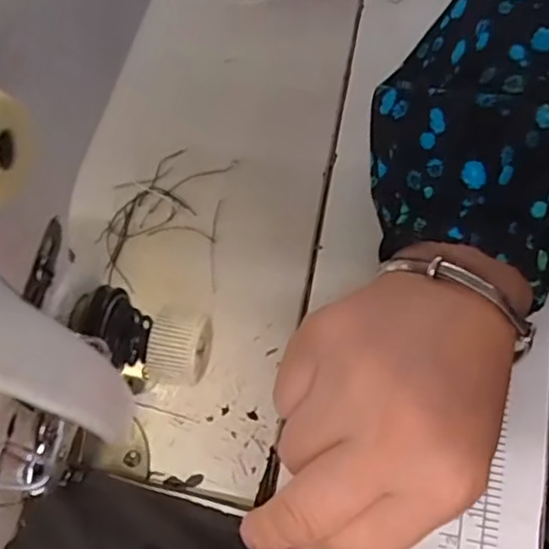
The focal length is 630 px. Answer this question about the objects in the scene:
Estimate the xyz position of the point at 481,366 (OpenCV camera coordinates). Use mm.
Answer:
(69, 31, 206)

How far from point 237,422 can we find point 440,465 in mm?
114

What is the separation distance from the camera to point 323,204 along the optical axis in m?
0.313

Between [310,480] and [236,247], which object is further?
[236,247]

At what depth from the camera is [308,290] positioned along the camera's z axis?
0.297 metres

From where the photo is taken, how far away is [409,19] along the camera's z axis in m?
0.344

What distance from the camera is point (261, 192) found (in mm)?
316

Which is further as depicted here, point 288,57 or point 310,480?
point 288,57

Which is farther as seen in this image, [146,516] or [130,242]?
[130,242]

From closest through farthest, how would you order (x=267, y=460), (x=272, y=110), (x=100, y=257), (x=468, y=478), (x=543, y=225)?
(x=468, y=478), (x=543, y=225), (x=267, y=460), (x=100, y=257), (x=272, y=110)

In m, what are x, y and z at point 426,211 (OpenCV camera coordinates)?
(0.059, -0.024, 0.242)

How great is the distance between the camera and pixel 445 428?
0.184 m

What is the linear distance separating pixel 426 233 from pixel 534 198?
0.131ft

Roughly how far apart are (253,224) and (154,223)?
49 millimetres

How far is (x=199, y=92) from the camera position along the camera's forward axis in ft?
1.102

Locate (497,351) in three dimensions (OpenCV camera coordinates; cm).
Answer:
(7.7, 2.7, 21.3)

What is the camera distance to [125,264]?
0.304 meters

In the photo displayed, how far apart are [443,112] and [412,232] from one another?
45mm

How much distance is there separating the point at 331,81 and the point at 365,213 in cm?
8.1

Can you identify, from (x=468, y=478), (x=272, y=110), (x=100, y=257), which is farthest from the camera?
(x=272, y=110)

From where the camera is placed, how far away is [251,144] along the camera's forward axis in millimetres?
325

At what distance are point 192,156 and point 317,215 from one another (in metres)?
0.071

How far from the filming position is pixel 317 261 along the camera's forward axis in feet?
0.989
